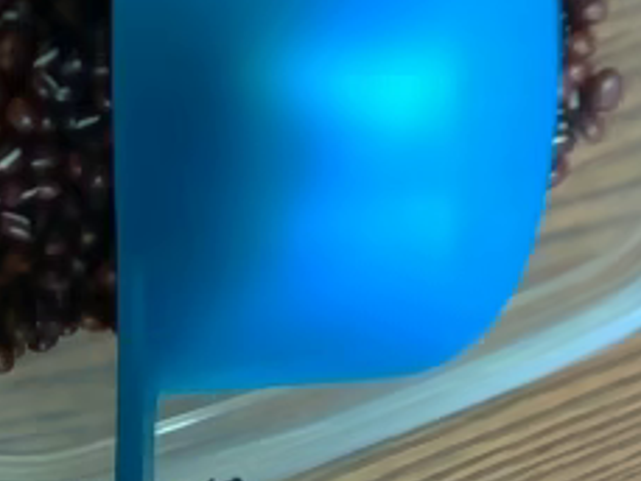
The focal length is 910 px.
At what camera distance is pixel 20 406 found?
0.636ft

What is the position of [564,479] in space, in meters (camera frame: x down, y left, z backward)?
(0.065, -0.064, -0.261)

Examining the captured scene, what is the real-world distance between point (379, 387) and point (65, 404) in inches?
3.03

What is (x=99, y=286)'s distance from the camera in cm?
15.2

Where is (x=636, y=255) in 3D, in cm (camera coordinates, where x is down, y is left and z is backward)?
(0.4, -7.9, -25.0)

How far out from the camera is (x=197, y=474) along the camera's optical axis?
21.6cm

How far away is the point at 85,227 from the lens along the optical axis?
0.481 ft

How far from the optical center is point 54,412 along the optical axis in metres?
0.197

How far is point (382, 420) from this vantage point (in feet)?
0.763

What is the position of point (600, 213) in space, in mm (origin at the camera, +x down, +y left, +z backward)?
(-7, -68, -242)

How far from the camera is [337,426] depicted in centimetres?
22.8

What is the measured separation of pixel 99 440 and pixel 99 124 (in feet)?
0.297

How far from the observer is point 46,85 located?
13.6cm

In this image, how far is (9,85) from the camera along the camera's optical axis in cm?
13.4
